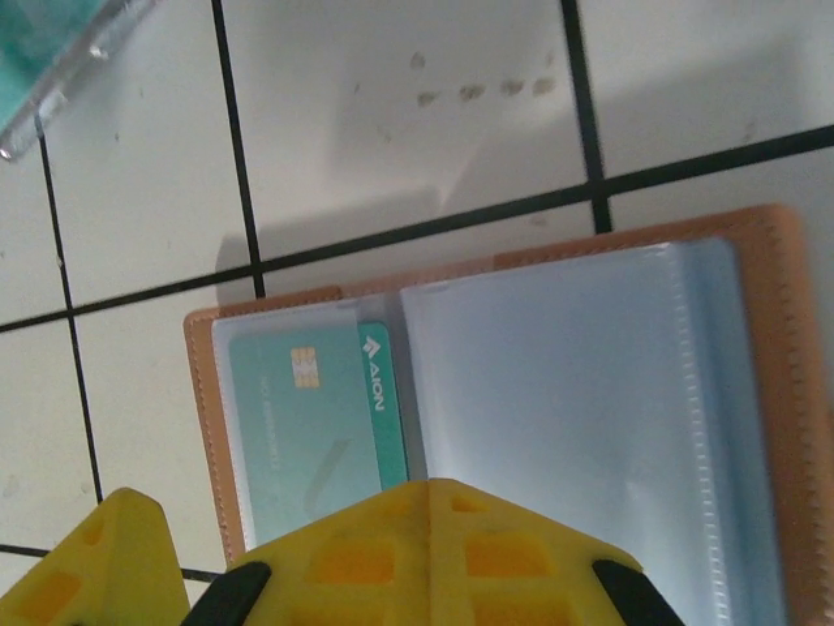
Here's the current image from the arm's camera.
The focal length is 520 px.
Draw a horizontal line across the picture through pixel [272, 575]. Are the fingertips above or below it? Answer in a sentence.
The fingertips appear above pixel [272, 575] in the picture.

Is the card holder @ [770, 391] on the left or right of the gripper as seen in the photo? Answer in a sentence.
Relative to the end effector, the card holder @ [770, 391] falls on the right.

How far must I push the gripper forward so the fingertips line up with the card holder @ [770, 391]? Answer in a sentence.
The forward distance from the fingertips along the approach axis to the card holder @ [770, 391] is 1.4 cm.

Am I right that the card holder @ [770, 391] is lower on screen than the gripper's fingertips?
No.

